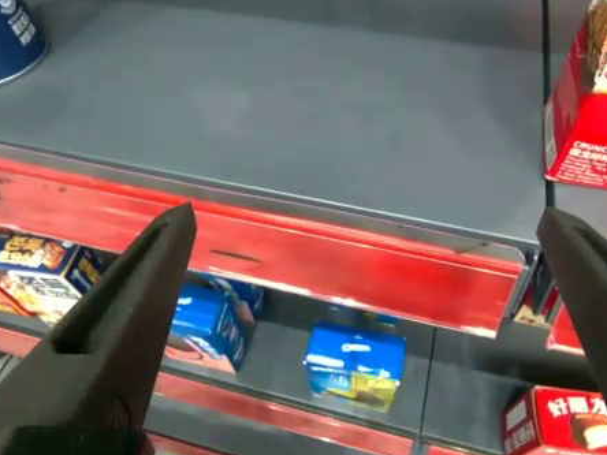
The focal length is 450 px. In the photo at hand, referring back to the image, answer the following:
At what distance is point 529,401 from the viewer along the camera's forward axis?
17.56 inches

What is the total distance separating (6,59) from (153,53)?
3.11 inches

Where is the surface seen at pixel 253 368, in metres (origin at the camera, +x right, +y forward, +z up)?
(-0.064, 0.584, -0.183)

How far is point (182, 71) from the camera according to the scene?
267 millimetres

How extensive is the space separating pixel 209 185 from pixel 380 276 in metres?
0.09

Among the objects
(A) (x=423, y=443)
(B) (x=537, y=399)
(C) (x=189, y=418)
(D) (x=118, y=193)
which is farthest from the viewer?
(C) (x=189, y=418)

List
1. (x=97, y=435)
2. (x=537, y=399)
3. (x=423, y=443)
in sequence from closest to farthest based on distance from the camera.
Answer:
(x=97, y=435)
(x=537, y=399)
(x=423, y=443)

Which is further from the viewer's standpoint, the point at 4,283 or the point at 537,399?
the point at 4,283

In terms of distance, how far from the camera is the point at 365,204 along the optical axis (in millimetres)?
204

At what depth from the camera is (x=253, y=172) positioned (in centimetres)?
22.1

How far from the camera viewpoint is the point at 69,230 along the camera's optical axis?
0.25 meters

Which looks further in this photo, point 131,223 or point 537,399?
point 537,399

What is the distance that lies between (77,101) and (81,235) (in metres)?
0.07

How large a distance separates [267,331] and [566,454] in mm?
372

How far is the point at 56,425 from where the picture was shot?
6.4 cm

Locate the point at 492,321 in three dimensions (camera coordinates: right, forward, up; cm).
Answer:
(8.9, 20.3, -4.4)

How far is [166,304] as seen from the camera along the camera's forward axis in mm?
101

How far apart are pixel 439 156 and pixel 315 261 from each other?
80 millimetres

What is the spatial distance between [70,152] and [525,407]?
476 mm

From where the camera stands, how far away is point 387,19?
0.917 feet

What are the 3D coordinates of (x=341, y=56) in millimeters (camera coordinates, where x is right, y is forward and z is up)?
(22, 263, 101)

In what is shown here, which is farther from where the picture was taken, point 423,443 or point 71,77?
point 423,443

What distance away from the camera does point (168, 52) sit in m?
0.28
